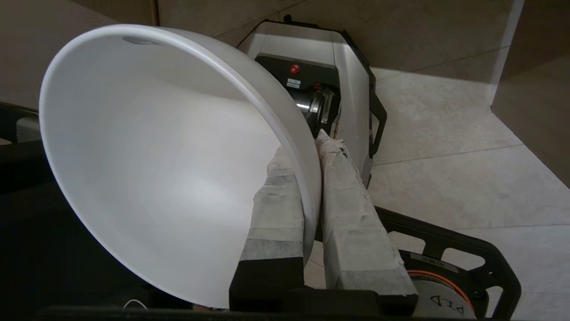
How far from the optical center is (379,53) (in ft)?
3.210

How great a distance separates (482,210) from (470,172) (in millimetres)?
169

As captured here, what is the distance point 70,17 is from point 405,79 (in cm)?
110.5

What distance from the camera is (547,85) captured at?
1.965 feet

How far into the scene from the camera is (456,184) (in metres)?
1.073

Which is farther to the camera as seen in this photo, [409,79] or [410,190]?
[410,190]

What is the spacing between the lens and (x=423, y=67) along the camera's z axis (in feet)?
3.119

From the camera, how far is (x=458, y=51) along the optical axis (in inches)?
35.36

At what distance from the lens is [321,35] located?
79.2 cm

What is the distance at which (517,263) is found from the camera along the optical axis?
3.679 ft

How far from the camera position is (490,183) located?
3.379 feet

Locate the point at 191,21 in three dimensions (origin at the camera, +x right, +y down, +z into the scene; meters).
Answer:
(-0.387, -0.566, 1.155)

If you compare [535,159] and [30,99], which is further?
[535,159]

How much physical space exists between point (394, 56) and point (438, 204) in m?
0.596

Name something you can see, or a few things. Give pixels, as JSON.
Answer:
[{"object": "small round white ceramic dish", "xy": [169, 178]}]

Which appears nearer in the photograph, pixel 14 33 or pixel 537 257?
pixel 14 33

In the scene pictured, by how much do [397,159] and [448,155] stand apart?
17.3 centimetres

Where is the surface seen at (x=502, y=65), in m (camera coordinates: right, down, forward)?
(0.662, -0.293, 0.872)
